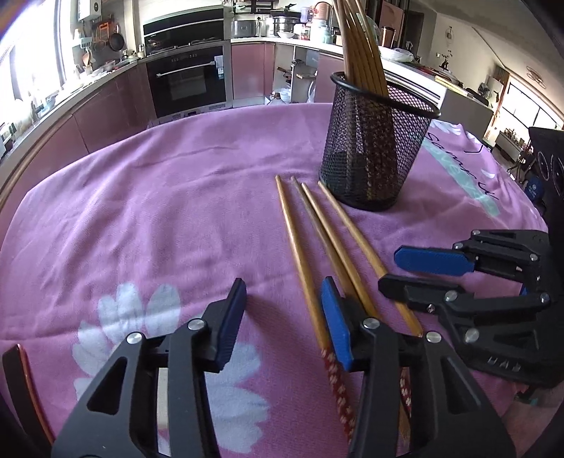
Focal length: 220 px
* **distance between the pink cloth near x=158, y=218 and the point at x=157, y=320 (cm):** 8.5
* **camera-to-point at x=186, y=121 distance (cm):** 24.1
* **lens-to-point at x=297, y=99 distance (cm):** 155.8
* **the point at x=362, y=66–the point at x=186, y=121 distance (cm):** 22.1
* **the point at x=187, y=113 distance from lens (cm):** 190.7
